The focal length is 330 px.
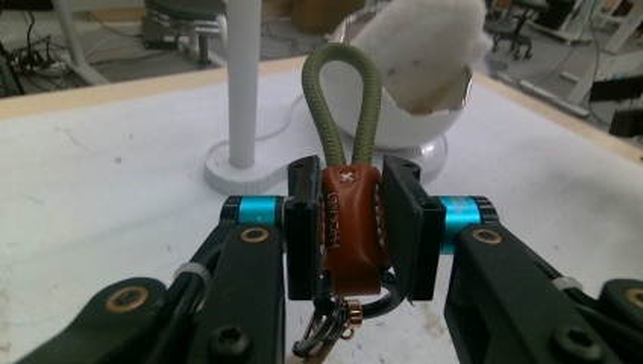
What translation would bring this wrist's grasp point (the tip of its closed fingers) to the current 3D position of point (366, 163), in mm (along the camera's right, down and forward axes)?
(7, -15, 11)

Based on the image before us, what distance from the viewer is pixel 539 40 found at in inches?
145.68

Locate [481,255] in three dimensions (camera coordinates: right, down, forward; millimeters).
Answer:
(33, 15, 67)

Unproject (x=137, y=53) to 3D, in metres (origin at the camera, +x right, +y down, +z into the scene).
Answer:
(-1.036, -0.720, 1.834)

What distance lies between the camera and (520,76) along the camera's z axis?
2.734 metres

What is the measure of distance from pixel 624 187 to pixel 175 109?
498 mm

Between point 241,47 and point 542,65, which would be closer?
point 241,47

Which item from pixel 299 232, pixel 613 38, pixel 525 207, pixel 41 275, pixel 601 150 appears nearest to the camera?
pixel 299 232

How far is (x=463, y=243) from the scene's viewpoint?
2.86 inches

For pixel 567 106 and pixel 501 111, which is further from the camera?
pixel 567 106

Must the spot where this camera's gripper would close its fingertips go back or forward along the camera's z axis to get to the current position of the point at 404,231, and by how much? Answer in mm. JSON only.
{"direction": "back", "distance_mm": 27}

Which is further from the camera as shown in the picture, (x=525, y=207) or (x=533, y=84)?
(x=533, y=84)

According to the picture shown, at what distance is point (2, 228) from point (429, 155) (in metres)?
0.333

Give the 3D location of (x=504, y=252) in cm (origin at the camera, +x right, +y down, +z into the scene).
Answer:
(3.8, 1.5, 6.8)

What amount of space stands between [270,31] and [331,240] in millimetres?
2705

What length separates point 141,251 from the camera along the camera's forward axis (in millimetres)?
207

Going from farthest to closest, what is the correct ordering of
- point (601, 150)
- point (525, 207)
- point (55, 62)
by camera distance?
point (55, 62) > point (601, 150) > point (525, 207)

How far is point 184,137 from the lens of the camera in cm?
30.2

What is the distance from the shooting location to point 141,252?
0.207 m

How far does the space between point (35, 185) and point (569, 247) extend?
1.376ft

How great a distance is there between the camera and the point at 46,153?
0.256m

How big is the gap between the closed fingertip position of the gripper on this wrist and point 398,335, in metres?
0.122

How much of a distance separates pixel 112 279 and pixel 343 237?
0.164 meters

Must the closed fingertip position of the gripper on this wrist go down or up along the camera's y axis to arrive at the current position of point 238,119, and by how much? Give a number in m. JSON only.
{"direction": "up", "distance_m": 0.053}

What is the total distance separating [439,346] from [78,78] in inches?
73.75

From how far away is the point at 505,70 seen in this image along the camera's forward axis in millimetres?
2786

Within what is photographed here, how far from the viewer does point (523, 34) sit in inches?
138.22
